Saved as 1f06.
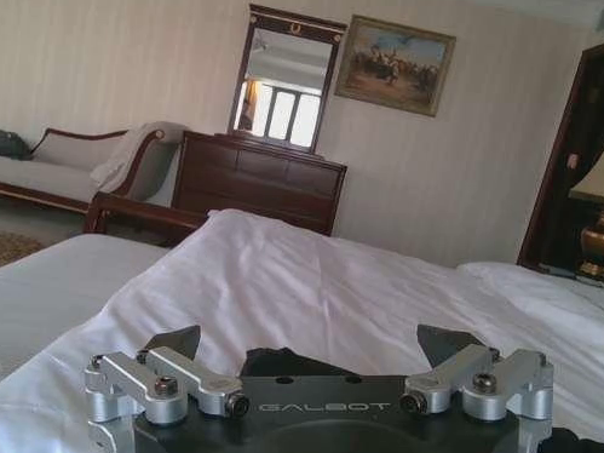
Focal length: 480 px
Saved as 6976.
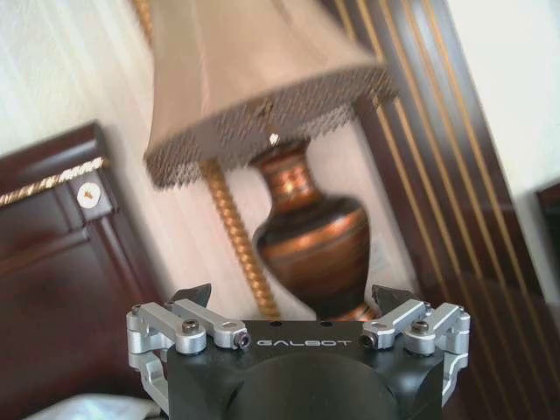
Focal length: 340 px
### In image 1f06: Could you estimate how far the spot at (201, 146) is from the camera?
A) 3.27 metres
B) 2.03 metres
A)

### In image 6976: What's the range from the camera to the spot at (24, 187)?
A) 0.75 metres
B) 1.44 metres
A)

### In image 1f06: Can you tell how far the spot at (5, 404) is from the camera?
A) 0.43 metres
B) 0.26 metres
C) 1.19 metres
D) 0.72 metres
A)

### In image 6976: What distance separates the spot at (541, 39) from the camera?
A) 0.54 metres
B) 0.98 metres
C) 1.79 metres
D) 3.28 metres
B)

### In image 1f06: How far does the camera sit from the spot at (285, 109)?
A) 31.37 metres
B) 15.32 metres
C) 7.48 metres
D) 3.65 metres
D)

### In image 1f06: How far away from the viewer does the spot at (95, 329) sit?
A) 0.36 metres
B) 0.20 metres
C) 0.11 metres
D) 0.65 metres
D)

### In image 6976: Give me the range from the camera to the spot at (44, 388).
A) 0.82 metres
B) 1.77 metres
A)

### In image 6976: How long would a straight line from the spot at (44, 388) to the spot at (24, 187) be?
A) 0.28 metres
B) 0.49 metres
B)

